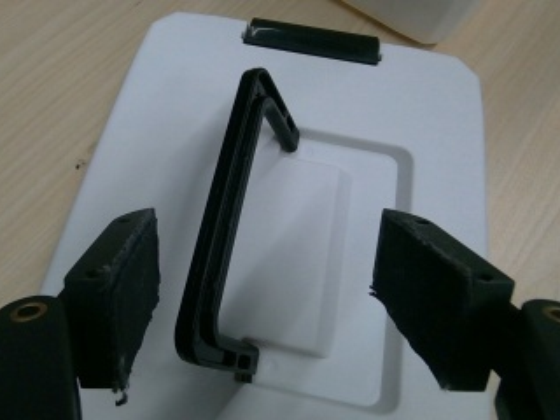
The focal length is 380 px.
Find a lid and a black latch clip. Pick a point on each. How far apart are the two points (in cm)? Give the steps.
Lid: pixel (405, 174), depth ≈ 17.1 cm
Black latch clip: pixel (315, 39), depth ≈ 19.2 cm
Offset in the image plane ≈ 7.9 cm
Depth offset = 19.2 − 17.1 = 2.1 cm
Straight-line distance = √(offset in the image plane² + depth offset²) = √(7.9² + 2.1²) = 8.2 cm
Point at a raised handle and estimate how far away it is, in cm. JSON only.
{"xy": [226, 235], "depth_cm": 12.0}
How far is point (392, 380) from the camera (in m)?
0.140
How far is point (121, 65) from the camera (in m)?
0.225
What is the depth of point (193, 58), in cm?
19.4
